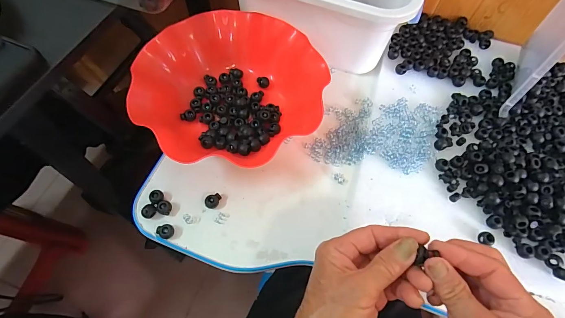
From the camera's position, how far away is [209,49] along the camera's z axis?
433 millimetres

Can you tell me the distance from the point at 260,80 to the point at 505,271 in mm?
343

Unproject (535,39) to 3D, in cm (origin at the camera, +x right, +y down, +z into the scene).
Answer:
(35.1, -16.5, 44.3)

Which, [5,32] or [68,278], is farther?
[68,278]

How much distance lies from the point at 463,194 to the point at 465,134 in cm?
8.5

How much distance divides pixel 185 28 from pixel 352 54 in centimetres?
22.5

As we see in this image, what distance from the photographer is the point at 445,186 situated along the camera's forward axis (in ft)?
1.25

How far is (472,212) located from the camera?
14.55 inches

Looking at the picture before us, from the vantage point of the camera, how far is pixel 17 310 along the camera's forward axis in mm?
773

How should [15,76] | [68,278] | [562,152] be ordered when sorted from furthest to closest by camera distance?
1. [68,278]
2. [562,152]
3. [15,76]

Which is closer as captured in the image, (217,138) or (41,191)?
(217,138)

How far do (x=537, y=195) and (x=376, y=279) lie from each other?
0.25 m

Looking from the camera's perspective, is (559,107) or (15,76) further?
(559,107)

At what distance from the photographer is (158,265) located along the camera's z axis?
2.975 feet

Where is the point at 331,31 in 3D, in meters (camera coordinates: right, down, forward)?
(0.063, -0.166, 0.416)

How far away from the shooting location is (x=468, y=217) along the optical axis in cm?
36.7

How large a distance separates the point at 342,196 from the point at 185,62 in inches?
10.60

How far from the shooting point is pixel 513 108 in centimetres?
41.0

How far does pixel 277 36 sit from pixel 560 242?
405 mm

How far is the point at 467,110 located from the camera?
0.43 m

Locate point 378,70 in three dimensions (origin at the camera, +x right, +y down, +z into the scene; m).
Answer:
(0.141, -0.129, 0.468)

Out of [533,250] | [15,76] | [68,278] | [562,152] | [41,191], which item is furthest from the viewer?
[41,191]

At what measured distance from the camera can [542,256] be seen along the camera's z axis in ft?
1.12
